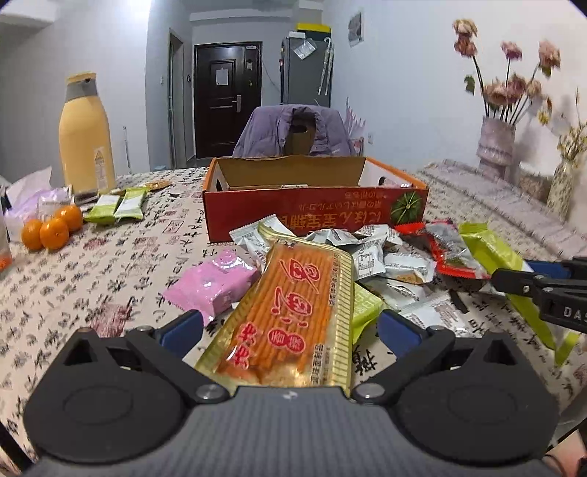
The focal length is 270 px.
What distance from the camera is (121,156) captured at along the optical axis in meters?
2.375

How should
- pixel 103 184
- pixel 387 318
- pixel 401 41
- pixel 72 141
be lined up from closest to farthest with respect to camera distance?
pixel 387 318, pixel 72 141, pixel 103 184, pixel 401 41

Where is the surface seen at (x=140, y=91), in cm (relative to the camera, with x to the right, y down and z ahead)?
(-150.0, -152.1, 211.9)

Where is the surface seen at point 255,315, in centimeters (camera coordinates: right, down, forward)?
(-2.4, 4.7, 17.7)

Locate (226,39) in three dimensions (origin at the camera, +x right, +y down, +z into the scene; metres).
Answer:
(-1.106, -3.494, 3.604)

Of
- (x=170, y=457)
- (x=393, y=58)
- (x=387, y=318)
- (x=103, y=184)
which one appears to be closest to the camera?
(x=170, y=457)

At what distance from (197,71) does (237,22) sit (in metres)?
1.119

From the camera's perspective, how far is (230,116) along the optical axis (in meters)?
4.366

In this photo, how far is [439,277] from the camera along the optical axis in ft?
0.962

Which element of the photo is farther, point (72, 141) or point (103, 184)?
point (103, 184)

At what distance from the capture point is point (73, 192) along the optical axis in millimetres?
482

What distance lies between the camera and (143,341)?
0.262 ft

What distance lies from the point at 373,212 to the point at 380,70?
183.0cm

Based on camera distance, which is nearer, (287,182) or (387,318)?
(387,318)

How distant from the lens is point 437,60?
1.023m

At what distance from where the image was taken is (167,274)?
28.6 cm

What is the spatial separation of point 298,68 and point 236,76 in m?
1.940

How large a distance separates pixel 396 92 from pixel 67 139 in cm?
175.8

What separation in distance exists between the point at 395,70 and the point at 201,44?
12.532 ft

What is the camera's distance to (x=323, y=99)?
9.446 feet

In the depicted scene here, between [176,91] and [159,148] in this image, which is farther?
[176,91]

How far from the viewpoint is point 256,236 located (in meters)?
0.291

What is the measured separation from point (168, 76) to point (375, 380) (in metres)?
3.888
